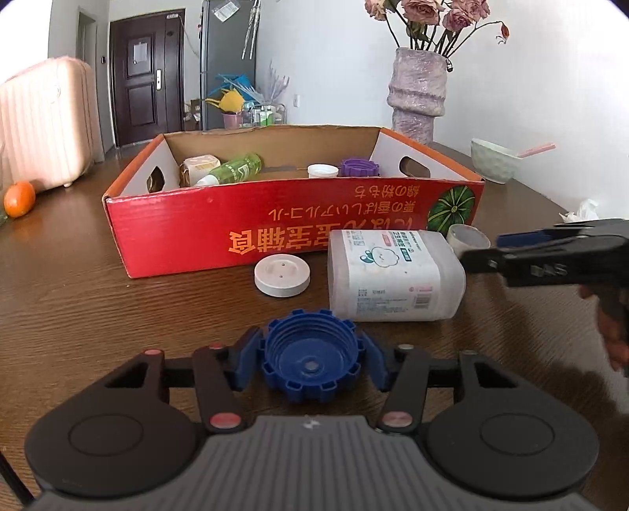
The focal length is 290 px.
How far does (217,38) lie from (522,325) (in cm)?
317.0

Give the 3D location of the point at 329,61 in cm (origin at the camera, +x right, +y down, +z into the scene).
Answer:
(8.6, -105.4, 127.7)

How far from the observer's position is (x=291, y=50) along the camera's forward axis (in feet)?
5.429

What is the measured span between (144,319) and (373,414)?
155 mm

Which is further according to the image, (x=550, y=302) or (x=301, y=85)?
(x=301, y=85)

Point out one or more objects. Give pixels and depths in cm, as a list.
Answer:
- bench (79, 299): 17.8 cm

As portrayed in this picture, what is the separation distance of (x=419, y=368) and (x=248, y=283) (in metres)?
0.152

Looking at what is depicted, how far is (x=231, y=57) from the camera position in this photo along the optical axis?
91.61 inches

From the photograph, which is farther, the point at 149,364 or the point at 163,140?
the point at 163,140

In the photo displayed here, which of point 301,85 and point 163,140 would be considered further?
point 301,85

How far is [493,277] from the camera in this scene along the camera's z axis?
23.7 cm

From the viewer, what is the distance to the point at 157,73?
10.769 ft

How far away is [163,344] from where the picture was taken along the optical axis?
0.159m

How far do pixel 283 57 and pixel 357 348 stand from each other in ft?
7.525

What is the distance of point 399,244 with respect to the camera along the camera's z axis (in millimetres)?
187

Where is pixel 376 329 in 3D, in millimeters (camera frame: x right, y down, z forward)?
(41, 43, 183)

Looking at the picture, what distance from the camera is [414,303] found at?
0.545 ft

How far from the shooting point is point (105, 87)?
113.47 inches
